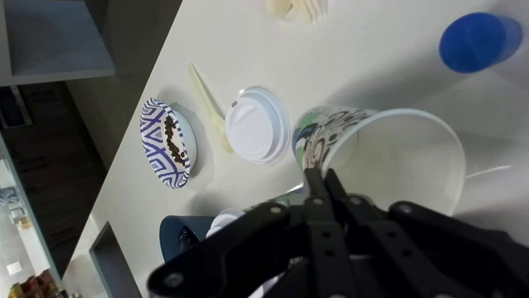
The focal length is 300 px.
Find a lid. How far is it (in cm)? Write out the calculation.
Position in the image: (258, 126)
Endpoints: (233, 102), (283, 152)
Apparent size = √((283 − 233)² + (152 − 102)²) = 71 px
True size ≈ 8.4 cm
Distance from the camera = focal length × true size / apparent size = 300 × 8.4 / 71 = 35.5 cm
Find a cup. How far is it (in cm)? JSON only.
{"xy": [391, 149], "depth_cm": 21.2}
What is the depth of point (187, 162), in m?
0.451
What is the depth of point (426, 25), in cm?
22.2
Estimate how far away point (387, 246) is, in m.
0.092
